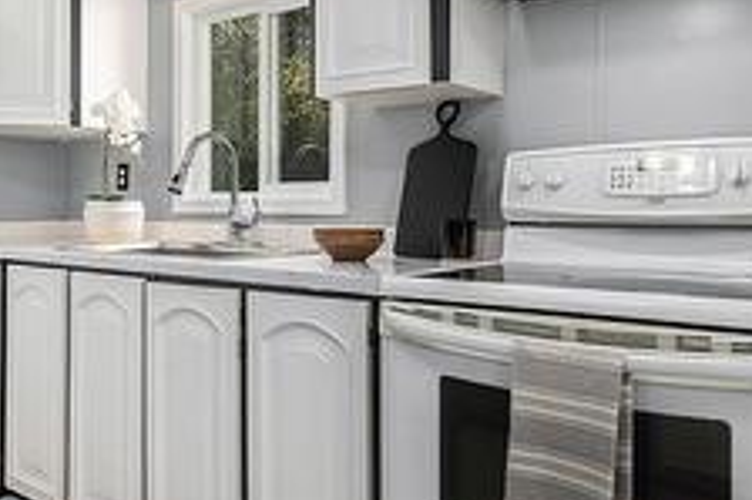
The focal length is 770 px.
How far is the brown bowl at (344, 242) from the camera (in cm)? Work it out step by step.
Endpoints: (313, 238), (385, 238)
Actual span ~ 18.2 cm
Apparent span = 385 - 313 = 72 px
Distance from the camera = focal length * actual span / apparent span = 770 * 18.2 / 72 = 194.6 cm
